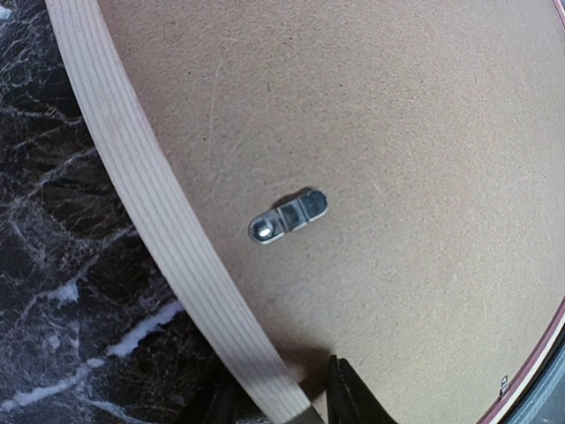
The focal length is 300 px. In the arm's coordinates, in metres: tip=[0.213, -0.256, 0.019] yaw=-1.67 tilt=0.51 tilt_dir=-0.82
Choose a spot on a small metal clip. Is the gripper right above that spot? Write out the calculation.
Small metal clip: pixel (293, 215)
Where the gripper would land: (282, 373)
Error right in the image ≈ 0.007 m
Error up in the image ≈ 0.053 m
Image right, in the arm's axes = (cos(yaw), sin(yaw)) = (cos(-1.67), sin(-1.67)) = (-0.099, -0.995)
Image up, in the arm's axes = (-sin(yaw), cos(yaw)) = (0.995, -0.099)
Move = error right * image right + error up * image up = 0.007 * (-0.099, -0.995) + 0.053 * (0.995, -0.099) = (0.052, -0.012) m
Target = tip + move = (0.213, -0.256) + (0.052, -0.012) = (0.265, -0.268) m
Length of the move = sqrt(0.052^2 + (-0.012)^2) = 0.053 m
Lined up (within 0.02 m)? 0.053 >= 0.02, so no
